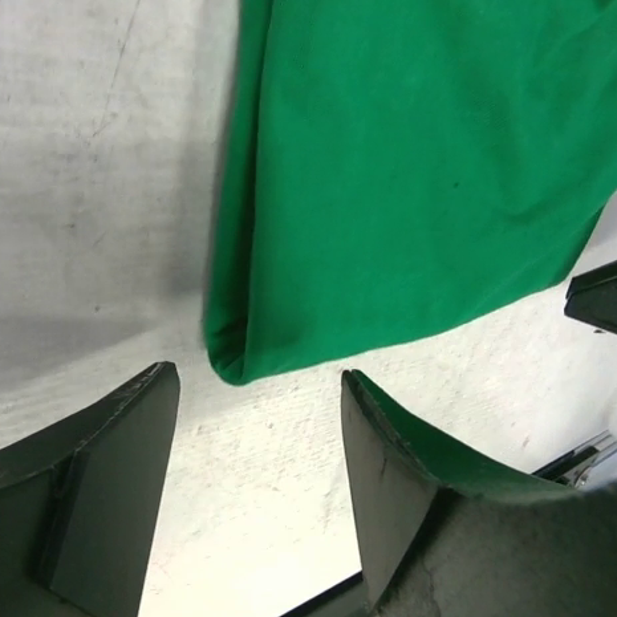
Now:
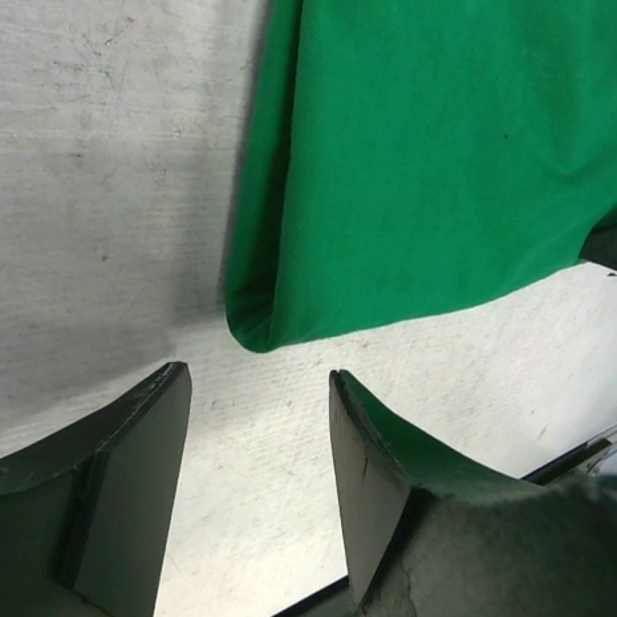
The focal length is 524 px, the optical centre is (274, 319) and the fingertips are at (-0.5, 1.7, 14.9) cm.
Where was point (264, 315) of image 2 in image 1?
[240, 351]
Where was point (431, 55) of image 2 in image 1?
[380, 122]
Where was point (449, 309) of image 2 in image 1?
[414, 338]
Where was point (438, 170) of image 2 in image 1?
[394, 218]
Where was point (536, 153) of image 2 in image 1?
[485, 197]
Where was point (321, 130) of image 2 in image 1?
[282, 195]
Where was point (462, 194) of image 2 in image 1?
[418, 237]
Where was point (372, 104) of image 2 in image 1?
[328, 168]
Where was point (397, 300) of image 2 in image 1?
[362, 334]
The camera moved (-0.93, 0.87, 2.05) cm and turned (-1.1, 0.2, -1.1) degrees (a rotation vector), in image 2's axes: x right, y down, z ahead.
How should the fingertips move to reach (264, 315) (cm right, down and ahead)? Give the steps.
Match in image 1: (240, 351)
Lens distortion: small
With the camera's turn undone = (240, 351) rotated by (1.1, -0.2, 1.1) degrees = (238, 340)
Shift in x = 238 − 264 = -26 px
Pixels from centre = 238 − 274 = -36 px
Depth = (focal length × move right − pixels from centre × move ahead) ÷ shift = (524 × (-0.93) − (-36) × 2.05) ÷ (-26) = (-487.32 − (-73.8)) ÷ (-26) = -413.52 ÷ (-26) = 15.9 cm
Right of the camera = (x − centre x) × depth ÷ focal length = (264 − 274) × 15.9 ÷ 524 = -0.3 cm
Down from the camera = (y − centre y) × depth ÷ focal length = (315 − 319) × 15.9 ÷ 524 = -0.1 cm
From the fingertips = (right, down, depth) − fingertips = (-0.3, -0.1, 15.9) − (-0.5, 1.7, 14.9) = (0.2, -1.8, 1.0) cm
Between the fingers? no
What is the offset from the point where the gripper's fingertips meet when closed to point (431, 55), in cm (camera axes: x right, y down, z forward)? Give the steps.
Match in image 1: (380, 122)
Lens distortion: small
With the camera's turn undone = (380, 122) rotated by (1.1, -0.2, 1.1) degrees = (383, 113)
Shift in y = 113 − 55 = 58 px
Pixels from centre = 113 − 319 = -206 px
Depth = (focal length × move down − pixels from centre × move ahead) ÷ shift = (524 × 0.87 − (-206) × 2.05) ÷ 58 = (455.88 − (-422.3)) ÷ 58 = 878.18 ÷ 58 = 15.1 cm
Right of the camera = (x − centre x) × depth ÷ focal length = (431 − 274) × 15.1 ÷ 524 = 4.5 cm
Down from the camera = (y − centre y) × depth ÷ focal length = (55 − 319) × 15.1 ÷ 524 = -7.6 cm
From the fingertips = (right, down, depth) − fingertips = (4.5, -7.6, 15.1) − (-0.5, 1.7, 14.9) = (5.0, -9.3, 0.2) cm
Between the fingers? no
